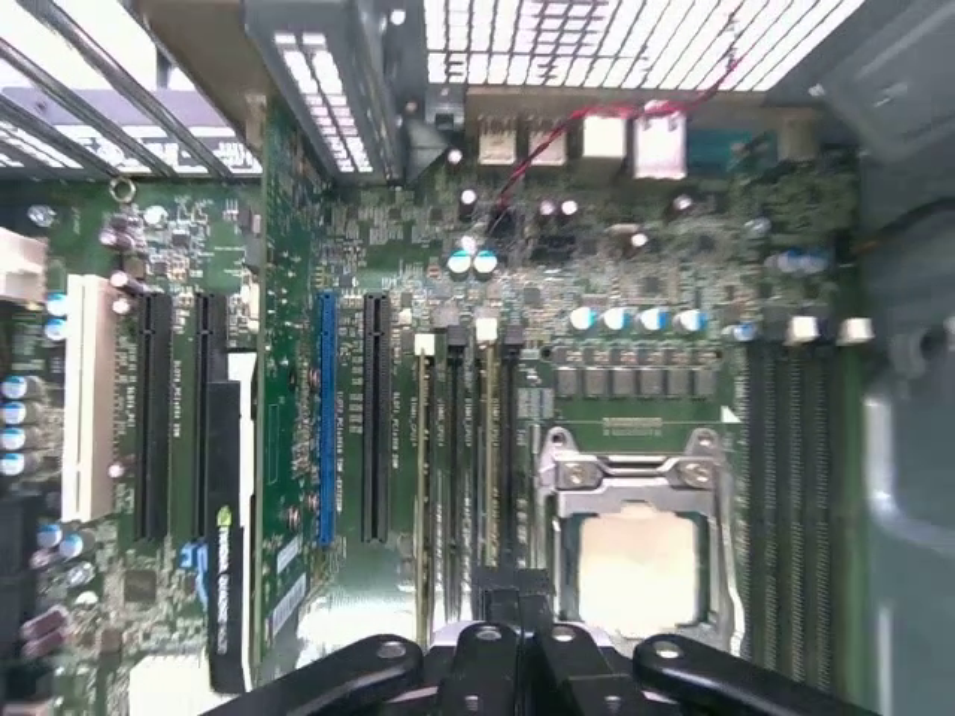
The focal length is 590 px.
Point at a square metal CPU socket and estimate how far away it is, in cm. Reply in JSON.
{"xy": [628, 525], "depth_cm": 21.6}
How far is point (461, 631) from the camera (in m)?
0.121
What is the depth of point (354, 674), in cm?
9.7
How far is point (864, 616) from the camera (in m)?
0.222
